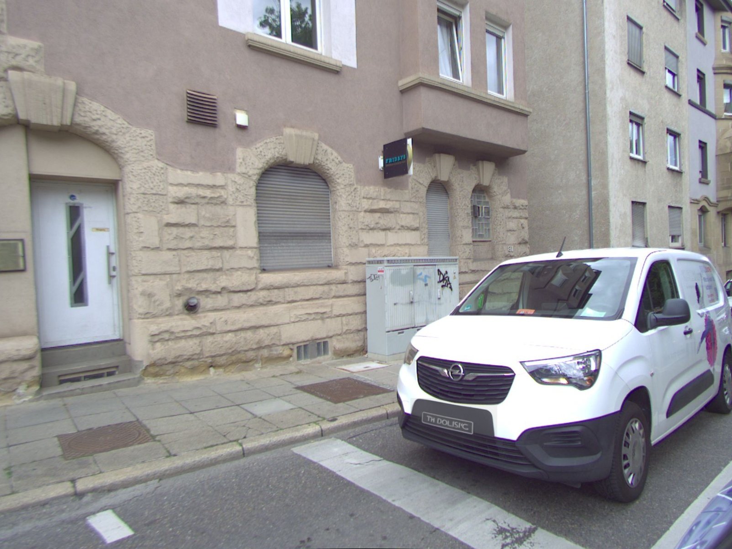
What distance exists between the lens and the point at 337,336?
771 centimetres

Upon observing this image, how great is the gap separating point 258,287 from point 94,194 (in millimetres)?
2479

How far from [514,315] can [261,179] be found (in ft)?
16.1

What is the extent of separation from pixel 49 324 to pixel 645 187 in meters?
18.3

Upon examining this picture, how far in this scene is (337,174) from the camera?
788cm

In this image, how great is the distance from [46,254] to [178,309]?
1.69 meters

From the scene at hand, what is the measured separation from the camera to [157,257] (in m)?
5.97

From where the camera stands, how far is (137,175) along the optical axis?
5.82 meters

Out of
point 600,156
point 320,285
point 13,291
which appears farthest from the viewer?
point 600,156

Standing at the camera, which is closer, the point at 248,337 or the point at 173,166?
the point at 173,166

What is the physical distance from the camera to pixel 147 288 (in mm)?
5882

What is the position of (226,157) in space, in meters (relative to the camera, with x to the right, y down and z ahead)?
(-2.03, -1.64, 6.60)

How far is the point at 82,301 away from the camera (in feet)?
19.4

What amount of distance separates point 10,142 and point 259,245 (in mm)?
3260

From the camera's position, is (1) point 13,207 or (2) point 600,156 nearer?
(1) point 13,207

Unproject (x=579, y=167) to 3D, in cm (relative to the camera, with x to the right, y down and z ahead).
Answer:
(733, -353, 1554)

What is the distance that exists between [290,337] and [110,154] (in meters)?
3.47

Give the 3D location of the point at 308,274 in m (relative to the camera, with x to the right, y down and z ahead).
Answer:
(-0.95, 0.00, 7.42)

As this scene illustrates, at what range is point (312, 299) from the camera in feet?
24.5

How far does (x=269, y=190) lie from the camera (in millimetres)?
7344

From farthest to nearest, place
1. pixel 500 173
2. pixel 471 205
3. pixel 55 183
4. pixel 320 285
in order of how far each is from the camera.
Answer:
pixel 500 173 > pixel 471 205 > pixel 320 285 > pixel 55 183

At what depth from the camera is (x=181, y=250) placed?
619 cm
